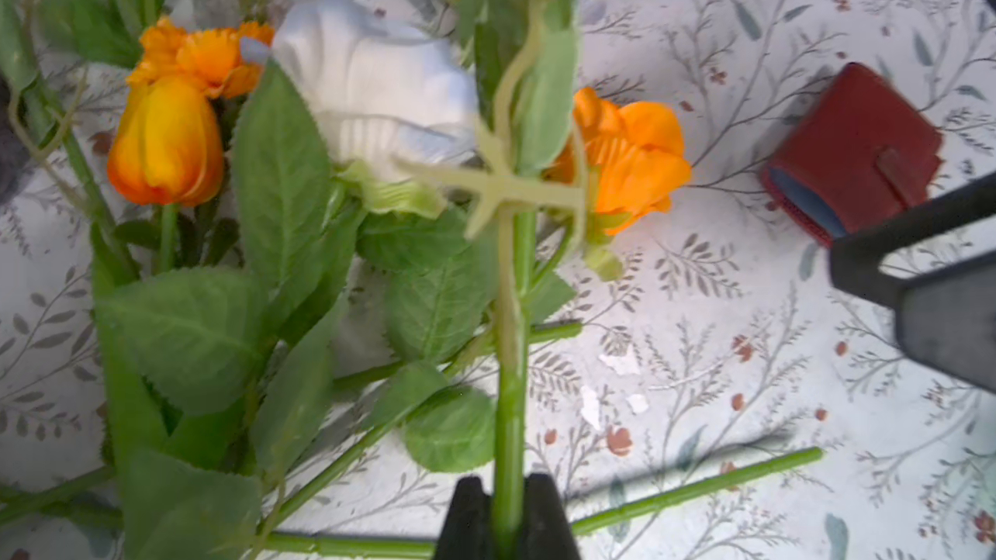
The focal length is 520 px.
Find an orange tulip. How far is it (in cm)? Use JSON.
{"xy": [167, 143], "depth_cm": 17.1}
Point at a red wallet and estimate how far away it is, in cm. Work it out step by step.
Pixel: (855, 152)
Edges: (802, 228), (910, 104)
Apparent size = √((910 − 802)² + (228 − 104)²) = 164 px
Physical size ≈ 9.9 cm
Distance = focal length × physical size / apparent size = 520 × 9.9 / 164 = 31.4 cm
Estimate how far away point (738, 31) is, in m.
0.328
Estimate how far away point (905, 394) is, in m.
0.275
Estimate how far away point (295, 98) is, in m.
0.156
